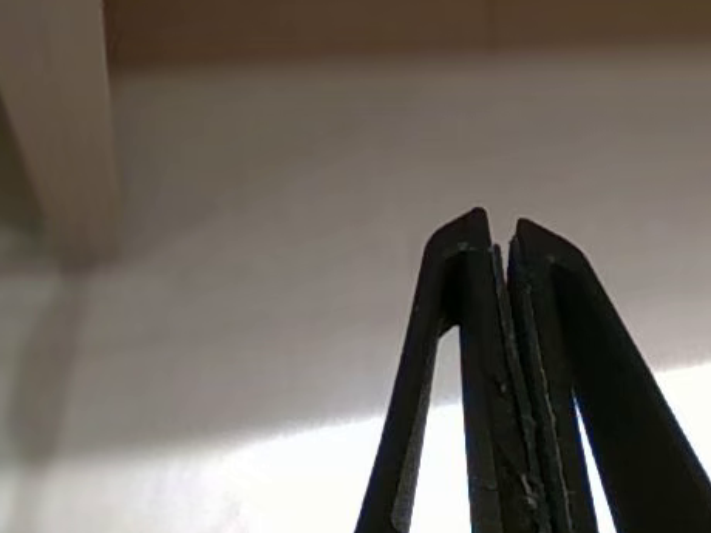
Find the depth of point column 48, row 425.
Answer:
684 mm
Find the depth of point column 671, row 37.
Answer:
834 mm
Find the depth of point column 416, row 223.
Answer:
757 mm
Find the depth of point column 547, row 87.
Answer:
802 mm
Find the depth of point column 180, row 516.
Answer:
689 mm
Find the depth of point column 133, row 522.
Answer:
682 mm
